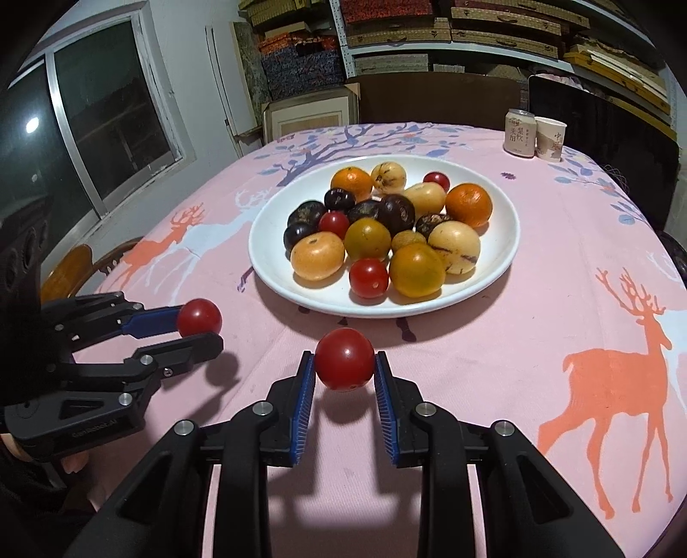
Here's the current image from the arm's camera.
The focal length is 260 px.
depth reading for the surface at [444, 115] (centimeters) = 101.7
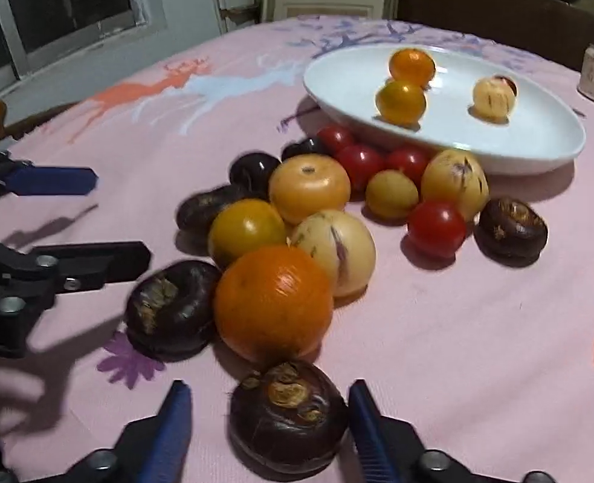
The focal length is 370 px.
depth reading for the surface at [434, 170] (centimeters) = 19.1
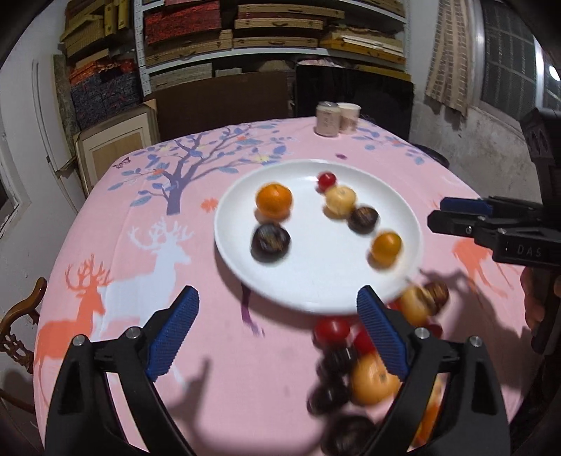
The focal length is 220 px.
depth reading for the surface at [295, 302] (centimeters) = 17.1
